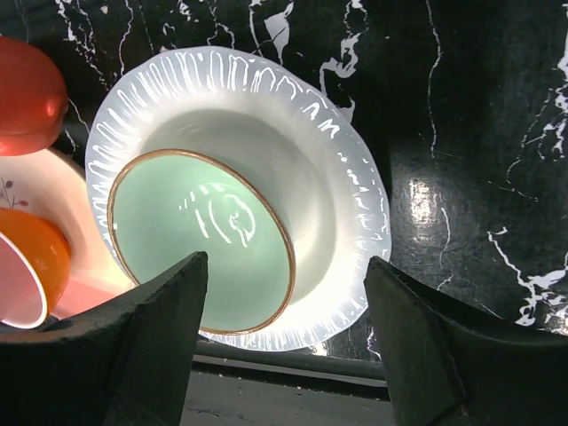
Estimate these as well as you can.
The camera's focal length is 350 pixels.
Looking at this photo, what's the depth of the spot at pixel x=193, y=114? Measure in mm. Around 196 mm.
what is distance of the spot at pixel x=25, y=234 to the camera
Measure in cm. Around 27.8 cm.
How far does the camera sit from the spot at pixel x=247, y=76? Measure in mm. Around 176 mm.
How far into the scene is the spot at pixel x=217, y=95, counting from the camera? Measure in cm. Around 18.6 cm.
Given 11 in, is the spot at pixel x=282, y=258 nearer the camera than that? Yep.
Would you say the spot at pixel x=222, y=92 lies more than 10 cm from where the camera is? Yep.
